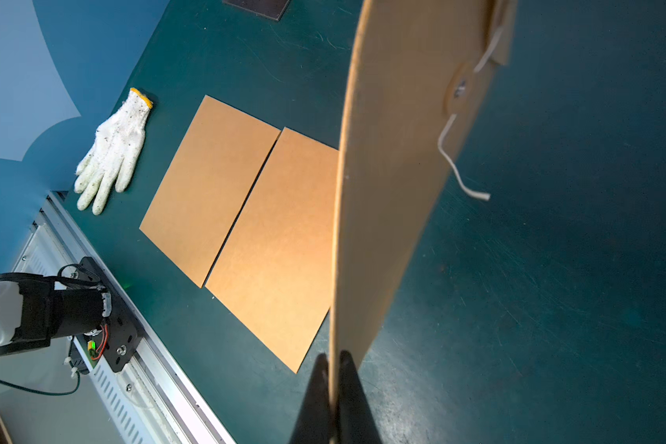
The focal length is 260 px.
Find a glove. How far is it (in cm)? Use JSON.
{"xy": [109, 162], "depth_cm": 49.8}
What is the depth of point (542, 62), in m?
0.268
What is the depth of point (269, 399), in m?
0.307
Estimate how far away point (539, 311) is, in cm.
23.2
